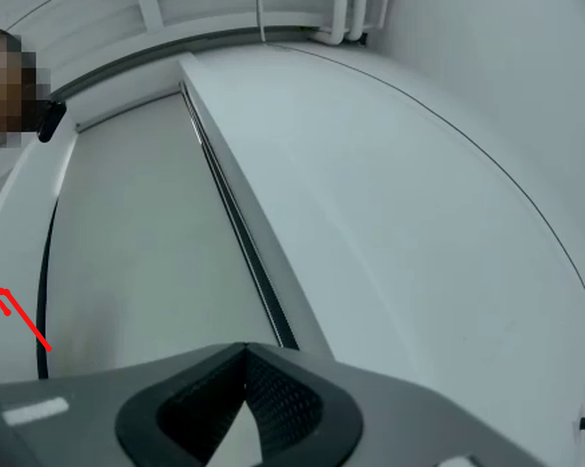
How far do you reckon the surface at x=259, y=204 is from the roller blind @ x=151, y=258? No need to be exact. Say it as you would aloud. Three hundred ninety-five millimetres.
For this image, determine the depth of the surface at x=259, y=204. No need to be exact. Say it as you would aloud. Three hundred forty-one millimetres.
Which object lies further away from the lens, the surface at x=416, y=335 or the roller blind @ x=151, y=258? The roller blind @ x=151, y=258.
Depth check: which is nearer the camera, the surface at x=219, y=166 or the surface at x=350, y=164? The surface at x=350, y=164.
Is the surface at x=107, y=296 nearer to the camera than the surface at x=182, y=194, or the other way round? The surface at x=107, y=296.
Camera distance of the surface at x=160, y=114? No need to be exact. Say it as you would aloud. Eight hundred forty-eight millimetres.
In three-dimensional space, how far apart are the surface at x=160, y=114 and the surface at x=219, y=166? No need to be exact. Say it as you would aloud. Five hundred ninety-nine millimetres.
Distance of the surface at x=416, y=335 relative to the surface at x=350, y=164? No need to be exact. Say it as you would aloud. Three hundred thirty-two millimetres.
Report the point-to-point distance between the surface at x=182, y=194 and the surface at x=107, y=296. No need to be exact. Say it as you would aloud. Four hundred seven millimetres.
